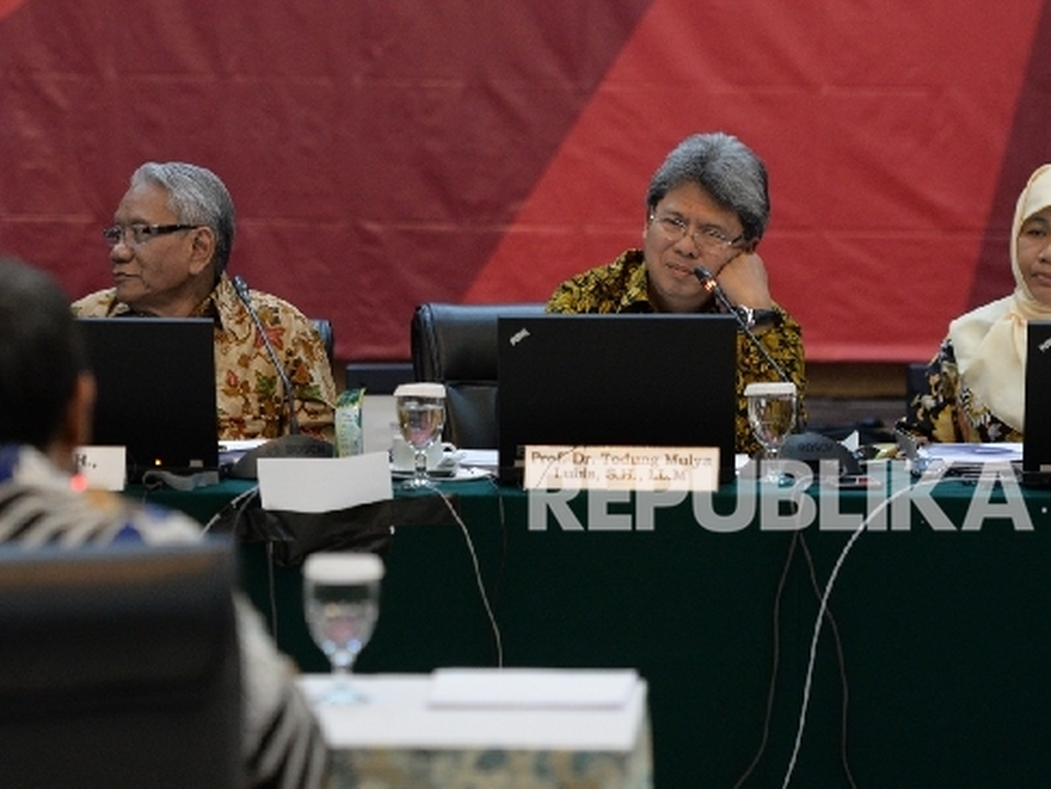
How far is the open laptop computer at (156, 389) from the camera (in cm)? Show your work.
Edges: (138, 317), (138, 481)
Physical size ≈ 21.9 cm
Apparent size = 481 - 317 = 164 px
Focal length ≈ 4330 px
Depth = focal length · physical size / apparent size = 4330 · 21.9 / 164 = 578.2 cm
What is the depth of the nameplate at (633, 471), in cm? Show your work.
Edges: (524, 468), (718, 468)
Physical size ≈ 25.6 cm
Apparent size = 718 - 524 = 194 px
Depth = focal length · physical size / apparent size = 4330 · 25.6 / 194 = 571.4 cm
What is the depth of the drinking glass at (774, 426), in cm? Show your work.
Edges: (770, 382), (775, 483)
Physical size ≈ 13.8 cm
Apparent size = √((775 - 770)² + (483 - 382)²) = 101 px
Depth = focal length · physical size / apparent size = 4330 · 13.8 / 101 = 591.6 cm
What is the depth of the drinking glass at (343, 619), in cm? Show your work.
Edges: (343, 552), (343, 704)
Physical size ≈ 13.5 cm
Apparent size = 704 - 552 = 152 px
Depth = focal length · physical size / apparent size = 4330 · 13.5 / 152 = 384.6 cm
